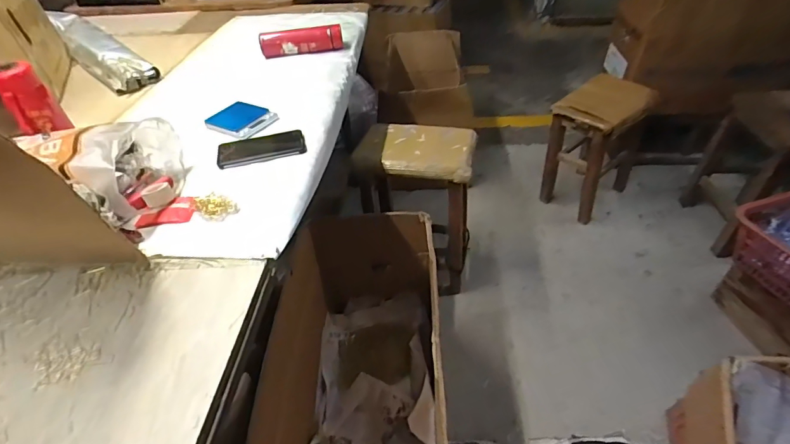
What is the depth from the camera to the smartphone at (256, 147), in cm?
79.8
